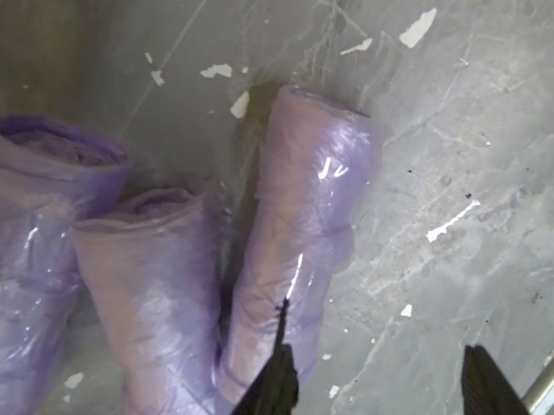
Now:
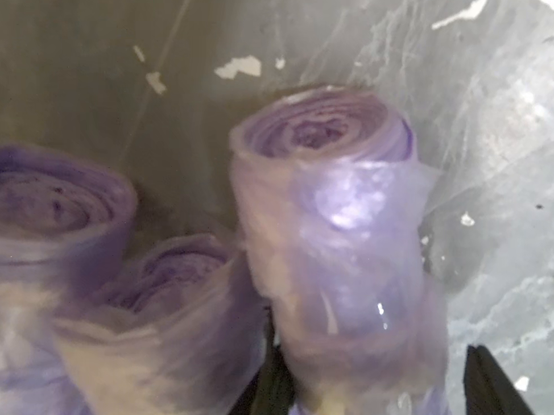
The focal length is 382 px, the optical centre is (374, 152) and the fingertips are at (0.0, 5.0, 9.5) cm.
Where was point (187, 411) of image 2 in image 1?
[169, 290]
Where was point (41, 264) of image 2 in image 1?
[75, 183]
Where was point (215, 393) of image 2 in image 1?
[187, 281]
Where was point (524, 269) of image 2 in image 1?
[403, 217]
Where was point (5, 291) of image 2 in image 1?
[47, 201]
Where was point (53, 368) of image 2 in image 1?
[56, 278]
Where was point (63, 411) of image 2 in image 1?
[50, 326]
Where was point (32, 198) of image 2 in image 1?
[61, 148]
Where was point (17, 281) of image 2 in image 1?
[58, 193]
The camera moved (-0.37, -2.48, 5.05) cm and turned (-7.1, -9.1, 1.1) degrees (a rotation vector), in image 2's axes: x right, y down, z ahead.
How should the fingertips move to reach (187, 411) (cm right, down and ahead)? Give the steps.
Match in image 1: (169, 290)
Lens distortion: small
Without the rotation = (169, 290) rotated by (7.1, 9.1, -1.1) degrees = (249, 234)
Parallax in y = 234 - 411 = -177 px
Pixels from centre = 234 - 152 = 82 px
Depth = (focal length × move down - pixels from centre × move ahead) / parallax = (382 × (-2.48) - 82 × 5.05) / (-177) = (-947.36 - 414.1) / (-177) = -1361.46 / (-177) = 7.7 cm
Right of the camera ≈ -3.8 cm
Down from the camera ≈ 4.9 cm
Offset = (right, down, depth) - fingertips = (-3.8, 4.9, 7.7) - (0.0, 5.0, 9.5) = (-3.8, -0.1, -1.8) cm
Between the fingers? maybe
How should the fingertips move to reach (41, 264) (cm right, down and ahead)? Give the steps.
Match in image 1: (75, 183)
Lens distortion: small
Without the rotation = (75, 183) rotated by (7.1, 9.1, -1.1) degrees = (164, 139)
Parallax in y = 139 - 264 = -125 px
Pixels from centre = 139 - 152 = -13 px
Depth = (focal length × move down - pixels from centre × move ahead) / parallax = (382 × (-2.48) - (-13) × 5.05) / (-125) = (-947.36 - (-65.65)) / (-125) = -881.71 / (-125) = 7.1 cm
Right of the camera ≈ -6.2 cm
Down from the camera ≈ 1.9 cm
Offset = (right, down, depth) - fingertips = (-6.2, 1.9, 7.1) - (0.0, 5.0, 9.5) = (-6.2, -3.1, -2.4) cm
Between the fingers? no
